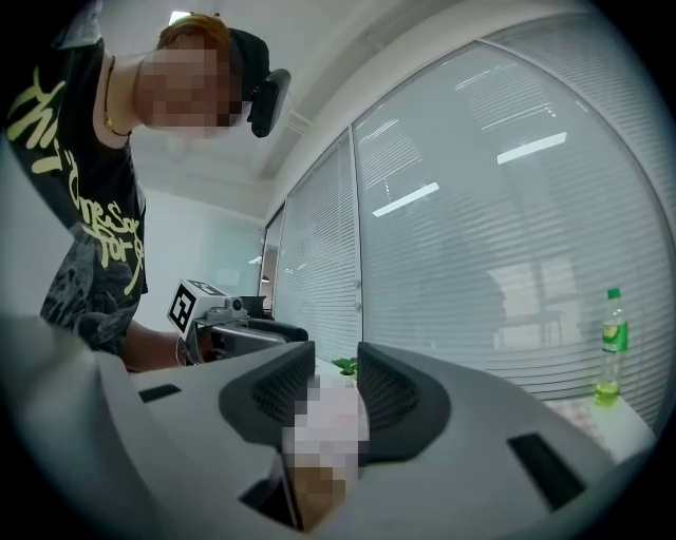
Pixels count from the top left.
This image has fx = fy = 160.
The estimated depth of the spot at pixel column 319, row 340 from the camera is 838 mm.
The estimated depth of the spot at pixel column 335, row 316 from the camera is 774 mm.
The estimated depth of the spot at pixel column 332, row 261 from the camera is 877 mm.
